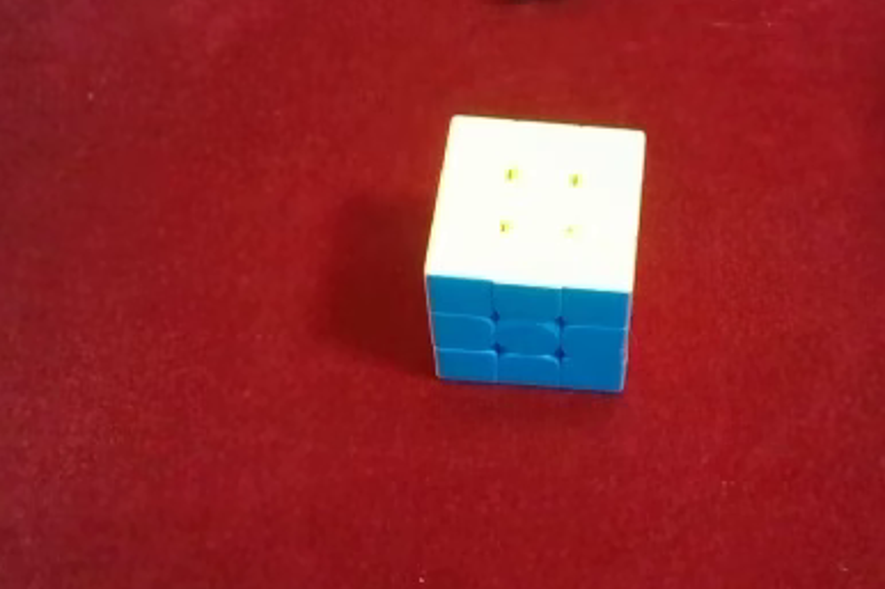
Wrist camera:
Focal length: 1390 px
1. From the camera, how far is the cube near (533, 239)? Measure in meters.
The depth is 0.374 meters.
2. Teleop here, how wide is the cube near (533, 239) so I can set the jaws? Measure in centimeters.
Somewhere near 5.4 centimeters.
